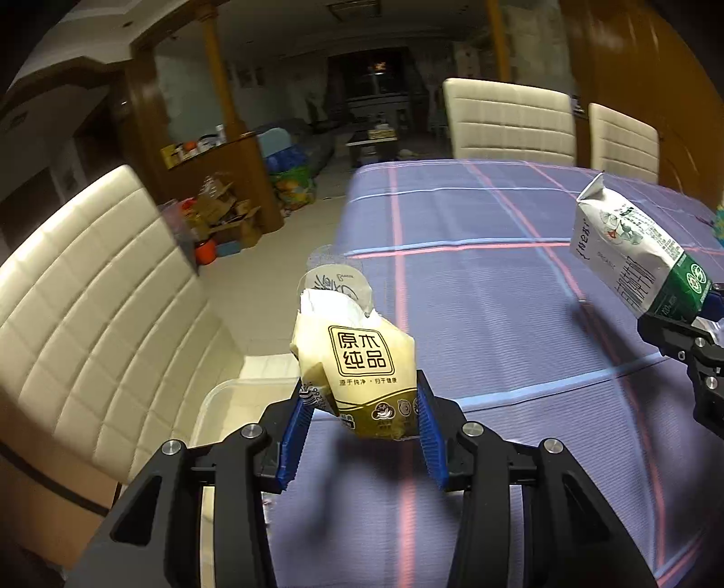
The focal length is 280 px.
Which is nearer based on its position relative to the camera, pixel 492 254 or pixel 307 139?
pixel 492 254

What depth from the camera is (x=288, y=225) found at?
2243 millimetres

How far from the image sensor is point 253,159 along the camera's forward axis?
1.815 meters

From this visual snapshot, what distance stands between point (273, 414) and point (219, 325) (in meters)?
0.503

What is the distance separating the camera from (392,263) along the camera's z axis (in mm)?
257

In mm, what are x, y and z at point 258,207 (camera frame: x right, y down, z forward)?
(-838, -800, 2025)

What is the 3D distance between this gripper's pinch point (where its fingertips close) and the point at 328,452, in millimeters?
49

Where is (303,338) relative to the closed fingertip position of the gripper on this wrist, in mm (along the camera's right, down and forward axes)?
(-21, -23, -30)

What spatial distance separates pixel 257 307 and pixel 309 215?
3.796 ft

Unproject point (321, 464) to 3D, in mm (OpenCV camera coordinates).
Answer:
(-22, 86, 133)

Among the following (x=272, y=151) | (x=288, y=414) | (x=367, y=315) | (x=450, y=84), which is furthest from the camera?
(x=272, y=151)

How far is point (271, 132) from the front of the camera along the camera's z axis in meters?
2.167

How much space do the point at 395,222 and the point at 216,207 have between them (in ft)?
6.582

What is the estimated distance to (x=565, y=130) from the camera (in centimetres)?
49.2

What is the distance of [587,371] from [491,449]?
135 millimetres

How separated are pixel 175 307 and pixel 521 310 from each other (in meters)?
0.488

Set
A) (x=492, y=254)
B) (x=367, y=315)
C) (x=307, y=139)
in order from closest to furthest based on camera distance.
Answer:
(x=367, y=315), (x=492, y=254), (x=307, y=139)

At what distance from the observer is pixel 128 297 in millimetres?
304

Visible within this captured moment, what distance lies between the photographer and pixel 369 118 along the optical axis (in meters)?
4.785

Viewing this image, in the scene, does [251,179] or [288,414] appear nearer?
[288,414]

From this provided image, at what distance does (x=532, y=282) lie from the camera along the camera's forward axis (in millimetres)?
208

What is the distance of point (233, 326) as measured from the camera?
1.427m

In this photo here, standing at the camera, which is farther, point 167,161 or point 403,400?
point 167,161

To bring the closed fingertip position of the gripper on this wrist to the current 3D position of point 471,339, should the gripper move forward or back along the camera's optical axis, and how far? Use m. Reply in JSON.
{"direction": "forward", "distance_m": 0.048}

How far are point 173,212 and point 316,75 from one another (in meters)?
4.654

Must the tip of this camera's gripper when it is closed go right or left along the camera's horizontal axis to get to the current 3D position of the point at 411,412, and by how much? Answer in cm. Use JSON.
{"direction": "right", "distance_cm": 1.8}

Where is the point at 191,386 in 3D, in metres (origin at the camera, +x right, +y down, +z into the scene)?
(-0.307, 0.142, 0.417)
